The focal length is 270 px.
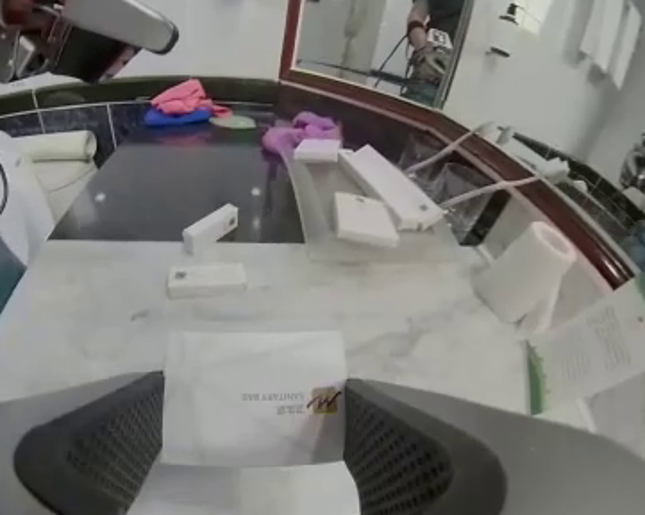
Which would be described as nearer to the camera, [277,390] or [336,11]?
[277,390]

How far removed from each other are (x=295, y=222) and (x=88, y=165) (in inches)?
27.11

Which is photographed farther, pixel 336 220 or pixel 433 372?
pixel 336 220

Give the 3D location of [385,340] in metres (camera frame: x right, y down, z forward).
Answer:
(0.059, 0.077, 0.252)

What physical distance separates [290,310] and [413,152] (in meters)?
0.36

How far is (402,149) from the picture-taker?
55.5 centimetres

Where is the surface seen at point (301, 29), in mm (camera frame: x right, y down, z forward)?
(-23, -539, 522)

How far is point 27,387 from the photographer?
11.7 cm

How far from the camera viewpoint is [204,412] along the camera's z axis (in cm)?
8.5

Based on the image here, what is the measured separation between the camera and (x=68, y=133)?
1.586ft

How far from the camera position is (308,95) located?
0.60 m

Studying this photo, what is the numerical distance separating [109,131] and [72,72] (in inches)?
24.17

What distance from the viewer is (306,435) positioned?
9.2 cm

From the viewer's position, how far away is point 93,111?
1.645 ft

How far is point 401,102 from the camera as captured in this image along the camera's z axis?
0.51m

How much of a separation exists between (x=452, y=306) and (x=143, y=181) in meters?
0.45

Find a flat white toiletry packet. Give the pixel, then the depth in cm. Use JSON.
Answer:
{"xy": [254, 394], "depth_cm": 9.3}

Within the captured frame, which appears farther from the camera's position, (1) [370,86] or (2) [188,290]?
(1) [370,86]
